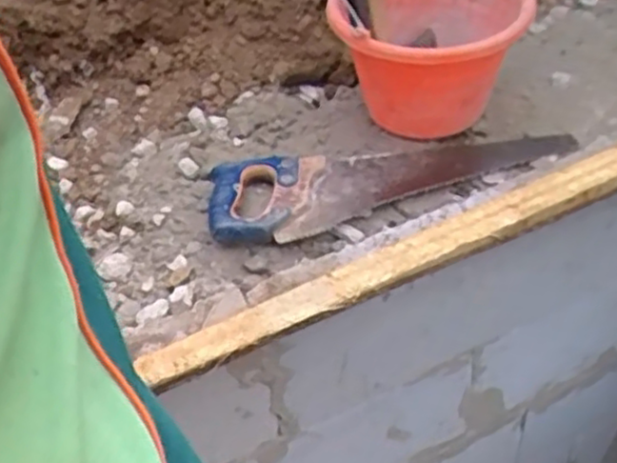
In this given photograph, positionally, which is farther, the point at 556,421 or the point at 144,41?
the point at 556,421

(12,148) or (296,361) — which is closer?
(12,148)

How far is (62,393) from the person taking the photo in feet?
0.62

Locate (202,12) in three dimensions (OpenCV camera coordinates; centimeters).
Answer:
(-15.1, -31.0, 103.5)

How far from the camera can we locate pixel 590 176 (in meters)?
0.80

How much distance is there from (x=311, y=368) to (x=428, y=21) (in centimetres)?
49.4

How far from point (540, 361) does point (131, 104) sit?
0.68 meters

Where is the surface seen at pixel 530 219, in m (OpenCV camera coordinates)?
(0.235, -0.013, 0.778)

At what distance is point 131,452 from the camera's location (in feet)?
0.67

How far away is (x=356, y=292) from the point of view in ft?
2.32

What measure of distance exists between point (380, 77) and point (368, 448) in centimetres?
48.1

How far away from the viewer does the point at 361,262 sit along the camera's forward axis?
0.72m

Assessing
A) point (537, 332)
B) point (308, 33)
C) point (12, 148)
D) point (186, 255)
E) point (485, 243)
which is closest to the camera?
point (12, 148)

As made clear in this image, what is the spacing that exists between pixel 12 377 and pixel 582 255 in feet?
2.81

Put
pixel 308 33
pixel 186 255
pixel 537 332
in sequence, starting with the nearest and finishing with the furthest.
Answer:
pixel 186 255 < pixel 537 332 < pixel 308 33

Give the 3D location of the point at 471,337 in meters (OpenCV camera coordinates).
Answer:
(0.205, 0.133, 0.926)

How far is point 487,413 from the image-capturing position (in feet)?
3.48

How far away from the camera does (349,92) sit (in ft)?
3.30

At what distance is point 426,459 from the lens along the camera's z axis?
1.06 m

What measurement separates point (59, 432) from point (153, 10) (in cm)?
95.3

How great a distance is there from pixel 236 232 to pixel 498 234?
0.28 metres

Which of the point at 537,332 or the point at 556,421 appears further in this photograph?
the point at 556,421

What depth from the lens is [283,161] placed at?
2.880 feet
